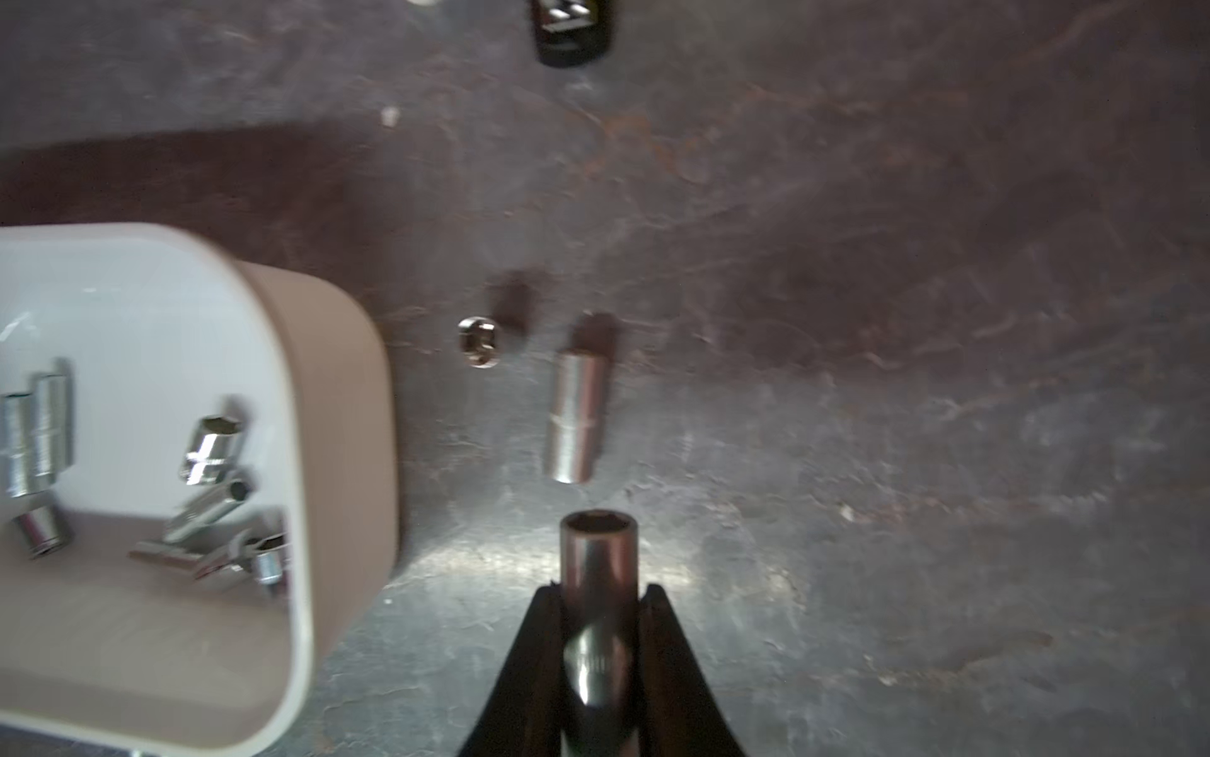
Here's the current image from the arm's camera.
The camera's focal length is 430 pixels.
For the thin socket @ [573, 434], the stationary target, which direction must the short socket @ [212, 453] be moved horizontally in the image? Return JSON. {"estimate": "right"}
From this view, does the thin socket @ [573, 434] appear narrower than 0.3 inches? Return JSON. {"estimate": false}
